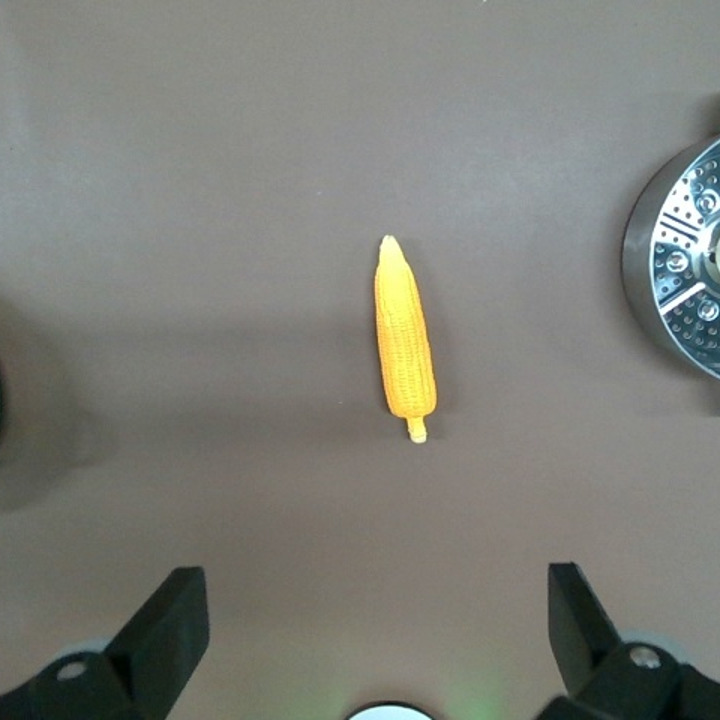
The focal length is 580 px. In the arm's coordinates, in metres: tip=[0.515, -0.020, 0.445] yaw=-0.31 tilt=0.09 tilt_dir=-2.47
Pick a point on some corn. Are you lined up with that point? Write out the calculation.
Corn: at (405, 366)
Where the gripper would land: (423, 342)
Offset right in the image ≈ -0.018 m
Offset up in the image ≈ -0.023 m
Image right, in the arm's axes = (cos(yaw), sin(yaw)) = (cos(-0.31), sin(-0.31)) = (0.952, -0.305)
Image up, in the arm's axes = (-sin(yaw), cos(yaw)) = (0.305, 0.952)
Move = offset right · image right + offset up · image up = -0.018 · (0.952, -0.305) + (-0.023) · (0.305, 0.952) = (-0.024, -0.016) m
Goal = tip + move = (0.515, -0.020) + (-0.024, -0.016) = (0.491, -0.036) m
Distance to move = √((-0.024)² + (-0.016)²) = 0.029 m
Lined up (within 0.02 m)? 0.029 ≥ 0.02, so no
